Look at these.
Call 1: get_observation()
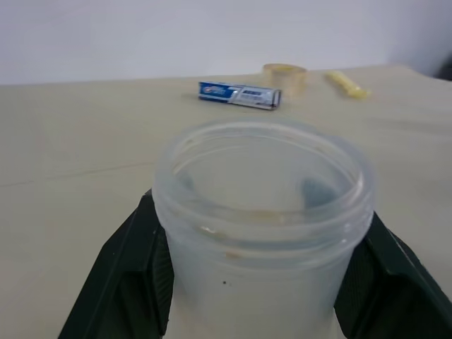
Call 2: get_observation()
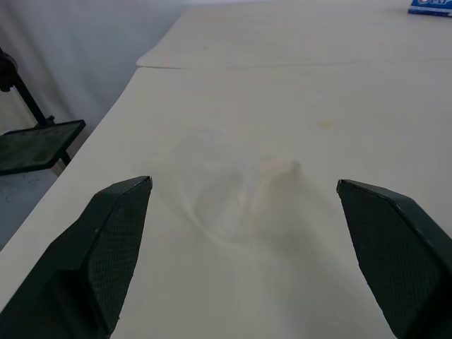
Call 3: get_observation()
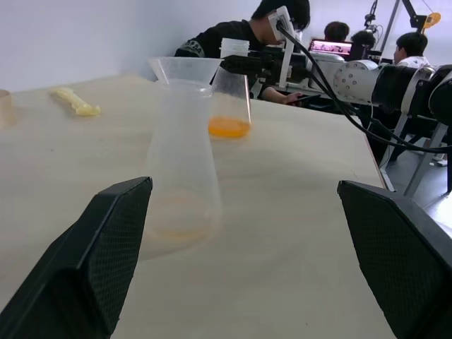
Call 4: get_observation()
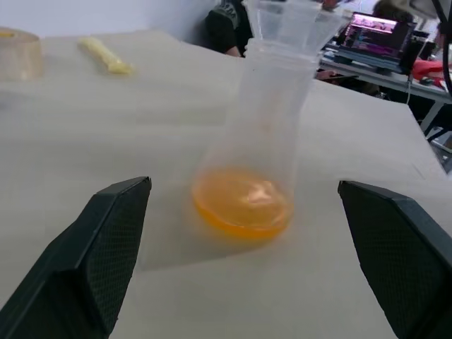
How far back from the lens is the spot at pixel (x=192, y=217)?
8.2in
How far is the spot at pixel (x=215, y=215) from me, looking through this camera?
8.2in
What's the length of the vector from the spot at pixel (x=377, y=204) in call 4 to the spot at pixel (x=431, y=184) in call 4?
14.4in
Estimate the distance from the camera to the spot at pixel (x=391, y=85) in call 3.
13.6in
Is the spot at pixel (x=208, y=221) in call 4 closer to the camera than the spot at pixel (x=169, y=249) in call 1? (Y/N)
N
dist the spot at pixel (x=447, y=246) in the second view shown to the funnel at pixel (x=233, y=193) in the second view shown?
4.2in
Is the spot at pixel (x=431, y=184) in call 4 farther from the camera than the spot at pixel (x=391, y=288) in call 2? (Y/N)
Y
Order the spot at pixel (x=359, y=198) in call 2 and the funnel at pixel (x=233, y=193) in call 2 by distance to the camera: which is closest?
the spot at pixel (x=359, y=198) in call 2
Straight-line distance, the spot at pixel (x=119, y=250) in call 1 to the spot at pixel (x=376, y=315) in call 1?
2.4in
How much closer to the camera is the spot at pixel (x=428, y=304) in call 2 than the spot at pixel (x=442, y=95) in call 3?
9.7in
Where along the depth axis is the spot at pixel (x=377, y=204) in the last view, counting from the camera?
3.1in
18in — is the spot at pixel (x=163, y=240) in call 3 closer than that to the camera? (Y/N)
Y
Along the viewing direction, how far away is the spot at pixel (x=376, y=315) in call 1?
2.5in
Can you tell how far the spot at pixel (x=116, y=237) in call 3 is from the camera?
2.7in
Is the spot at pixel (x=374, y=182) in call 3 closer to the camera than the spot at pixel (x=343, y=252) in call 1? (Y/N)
N
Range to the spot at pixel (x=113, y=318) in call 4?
2.7in
